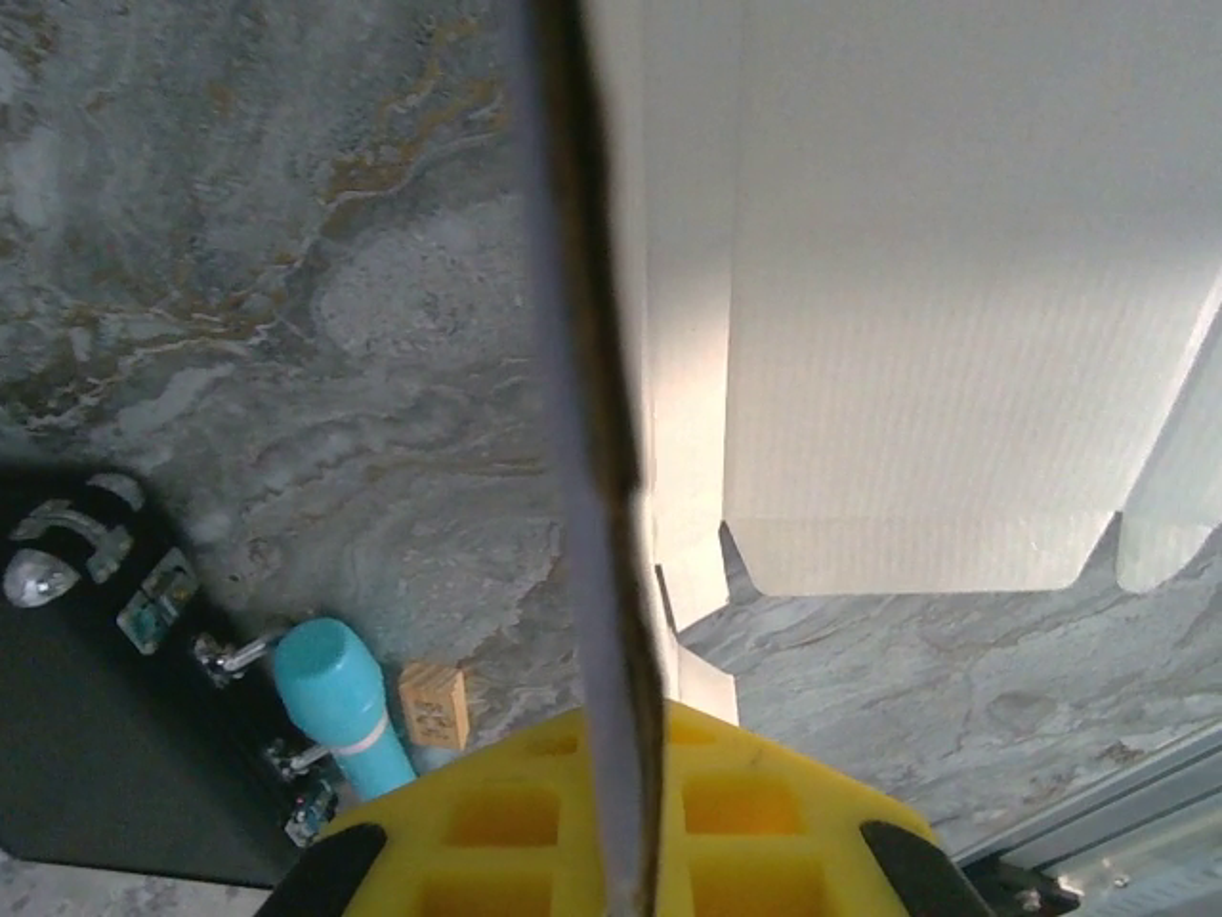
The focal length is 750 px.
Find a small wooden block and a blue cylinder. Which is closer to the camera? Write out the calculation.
Small wooden block: pixel (430, 688), depth ≈ 37.3 cm
Blue cylinder: pixel (329, 677), depth ≈ 33.5 cm
Depths: 33.5 < 37.3
Closer: blue cylinder
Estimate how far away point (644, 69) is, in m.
0.186
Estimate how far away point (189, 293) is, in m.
0.252
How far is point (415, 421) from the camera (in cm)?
27.6
